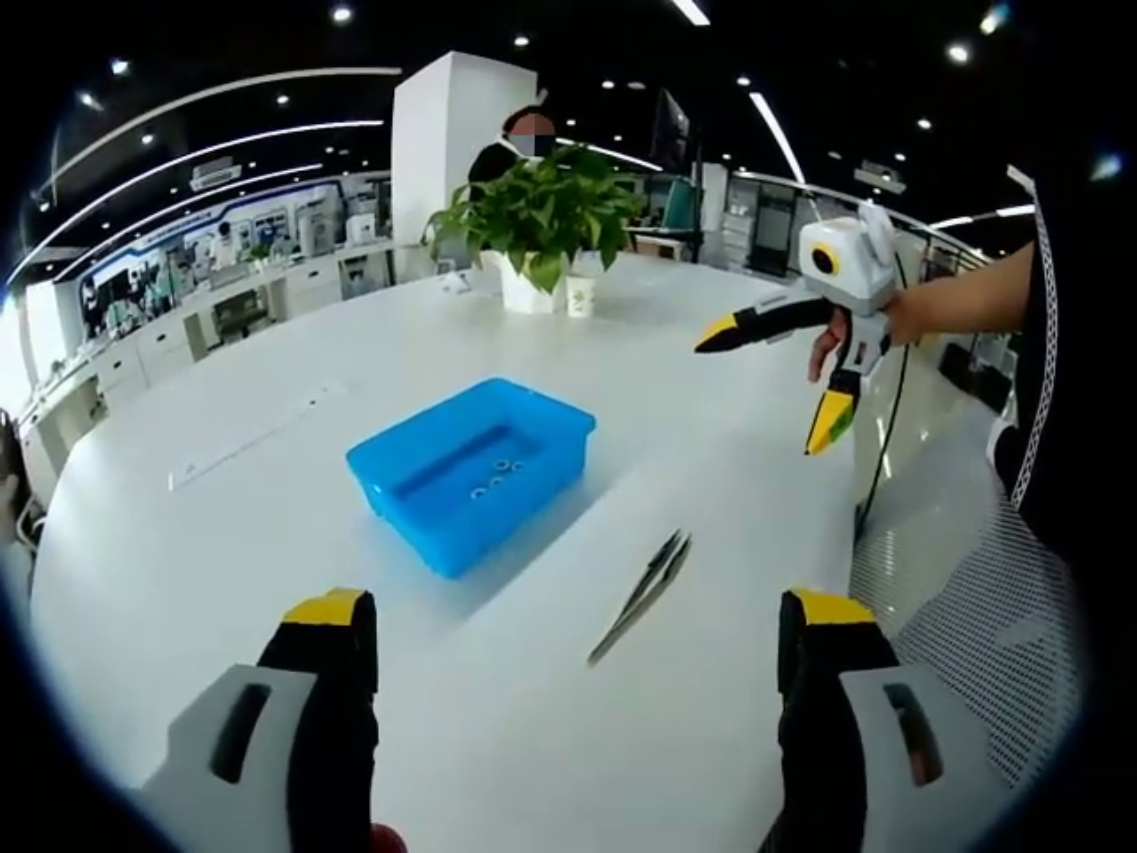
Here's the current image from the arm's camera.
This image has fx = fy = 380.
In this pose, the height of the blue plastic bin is 54 mm.
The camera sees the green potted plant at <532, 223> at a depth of 574 mm.
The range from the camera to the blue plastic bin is 309 mm.
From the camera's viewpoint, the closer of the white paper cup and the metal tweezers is the metal tweezers.
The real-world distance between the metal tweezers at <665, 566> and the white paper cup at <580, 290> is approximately 560 mm.
